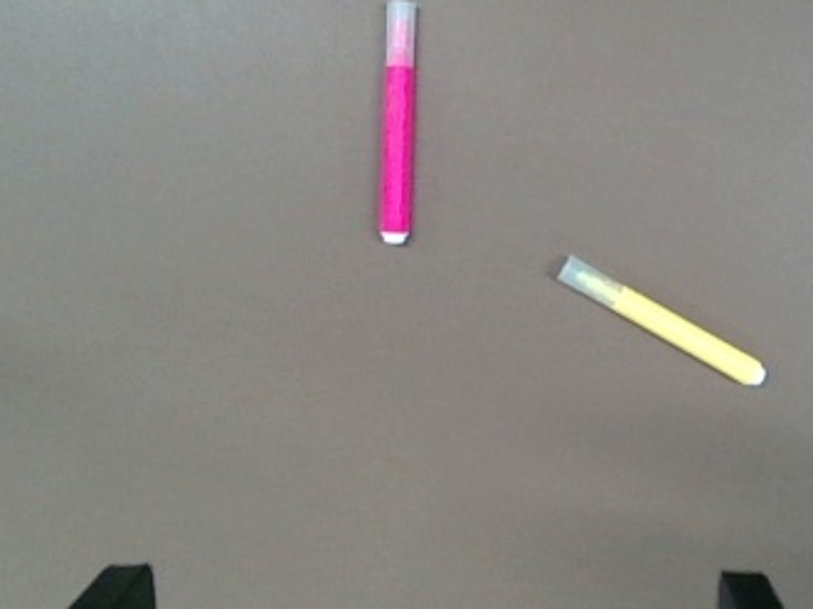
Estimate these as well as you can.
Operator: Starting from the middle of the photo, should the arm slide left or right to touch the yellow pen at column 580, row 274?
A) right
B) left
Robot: A
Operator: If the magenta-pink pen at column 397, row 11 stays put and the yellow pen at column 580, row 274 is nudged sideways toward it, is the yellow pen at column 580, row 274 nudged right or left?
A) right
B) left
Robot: B
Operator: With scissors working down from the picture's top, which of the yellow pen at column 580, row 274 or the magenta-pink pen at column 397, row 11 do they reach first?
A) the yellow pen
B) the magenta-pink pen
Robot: B
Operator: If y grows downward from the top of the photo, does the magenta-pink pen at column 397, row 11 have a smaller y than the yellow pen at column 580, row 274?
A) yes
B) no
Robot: A
